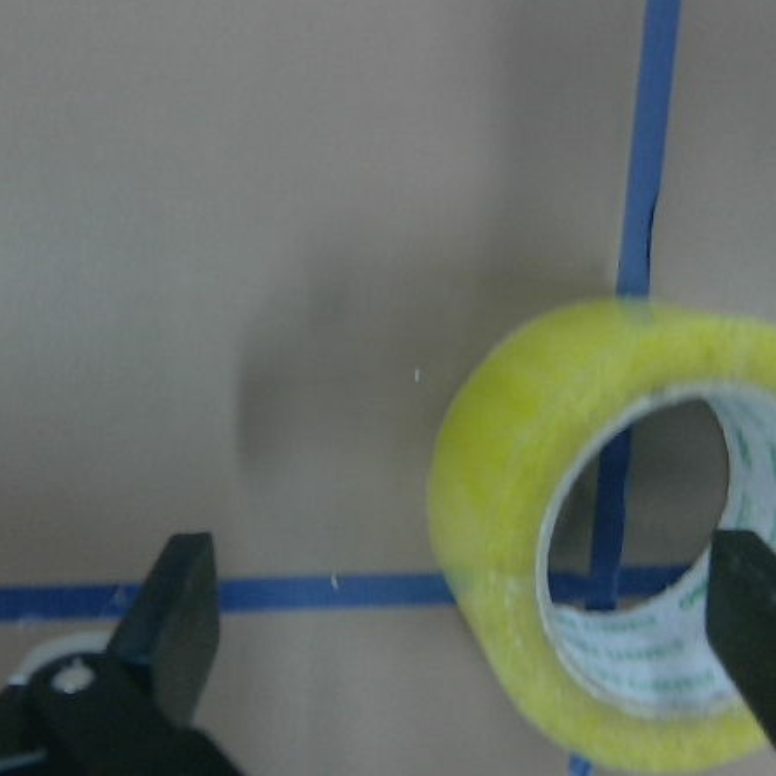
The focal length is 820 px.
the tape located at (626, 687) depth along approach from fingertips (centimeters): 3.6
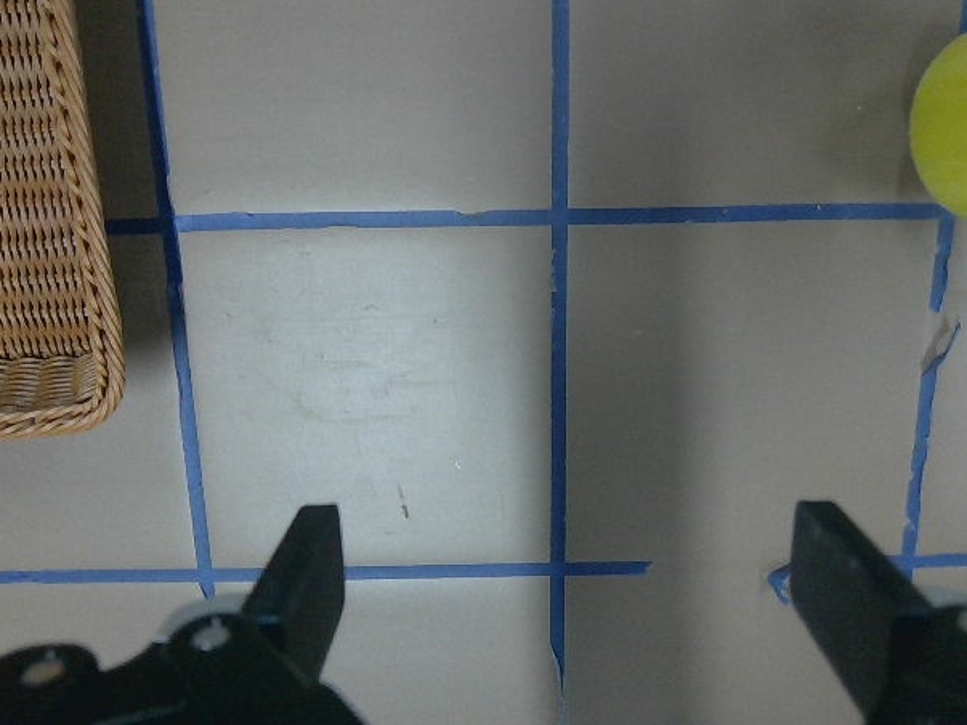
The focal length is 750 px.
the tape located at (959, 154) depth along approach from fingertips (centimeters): 25.0
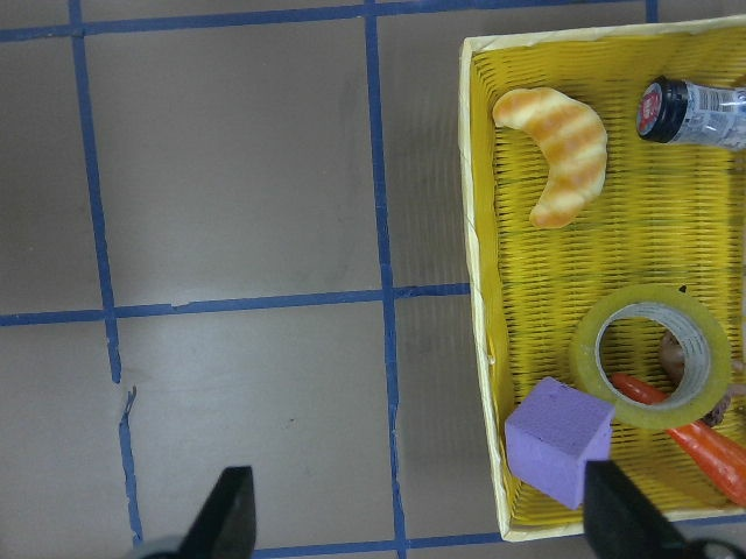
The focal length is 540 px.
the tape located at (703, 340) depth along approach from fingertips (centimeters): 25.4
